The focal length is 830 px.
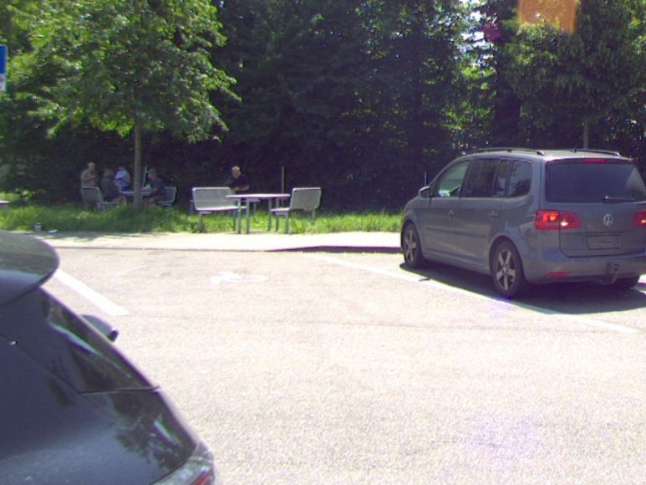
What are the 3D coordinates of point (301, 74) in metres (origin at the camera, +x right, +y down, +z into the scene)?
(-0.71, -5.37, 27.80)

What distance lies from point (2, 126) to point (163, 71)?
53.8 feet

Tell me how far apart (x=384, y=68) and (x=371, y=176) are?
12.7 feet

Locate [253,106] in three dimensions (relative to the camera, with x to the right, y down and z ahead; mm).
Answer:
(-2119, -4104, 26676)

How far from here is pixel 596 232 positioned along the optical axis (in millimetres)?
8542

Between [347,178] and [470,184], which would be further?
[347,178]

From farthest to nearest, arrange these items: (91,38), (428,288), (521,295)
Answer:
1. (91,38)
2. (428,288)
3. (521,295)

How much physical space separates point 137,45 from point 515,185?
1253cm

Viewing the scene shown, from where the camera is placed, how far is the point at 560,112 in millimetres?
18052

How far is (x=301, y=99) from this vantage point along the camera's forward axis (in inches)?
1055

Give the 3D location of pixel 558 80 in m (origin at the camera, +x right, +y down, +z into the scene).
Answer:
(4.93, -3.27, 16.82)

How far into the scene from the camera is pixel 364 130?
107 feet

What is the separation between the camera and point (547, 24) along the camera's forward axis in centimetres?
1773

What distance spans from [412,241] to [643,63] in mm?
8293

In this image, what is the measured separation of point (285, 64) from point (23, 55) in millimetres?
10789

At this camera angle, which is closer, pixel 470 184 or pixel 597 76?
pixel 470 184

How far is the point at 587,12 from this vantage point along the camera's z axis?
17403mm

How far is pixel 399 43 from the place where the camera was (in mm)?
27849

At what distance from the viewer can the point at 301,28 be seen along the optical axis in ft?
90.7

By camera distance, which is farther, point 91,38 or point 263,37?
point 263,37

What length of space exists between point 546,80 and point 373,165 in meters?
11.0

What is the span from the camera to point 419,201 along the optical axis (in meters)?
11.2

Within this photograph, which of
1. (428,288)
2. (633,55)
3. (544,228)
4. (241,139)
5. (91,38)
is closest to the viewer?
(544,228)
